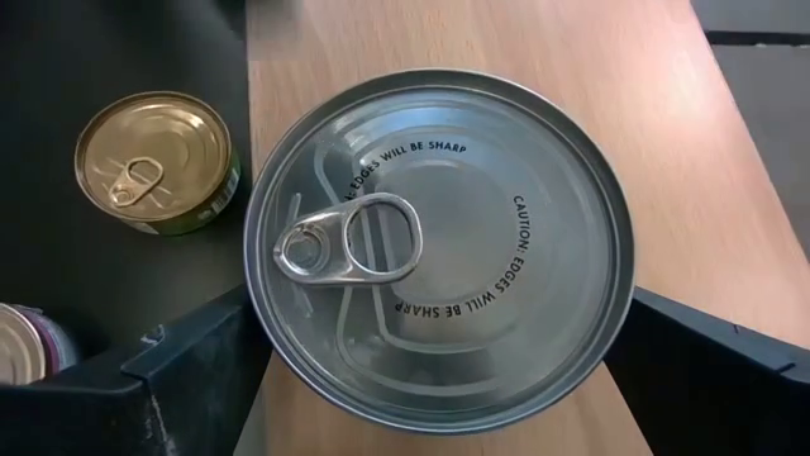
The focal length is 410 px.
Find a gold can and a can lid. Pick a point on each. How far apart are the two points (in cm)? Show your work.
Gold can: pixel (156, 164), depth ≈ 24.3 cm
Can lid: pixel (20, 342), depth ≈ 19.4 cm
Difference in the image plane ≈ 9.9 cm
Depth difference = 24.3 − 19.4 = 4.9 cm
Distance = √(difference in the image plane² + depth difference²) = √(9.9² + 4.9²) = 11.0 cm
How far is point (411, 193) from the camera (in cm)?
9.7
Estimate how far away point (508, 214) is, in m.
0.10
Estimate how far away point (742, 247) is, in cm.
15.4
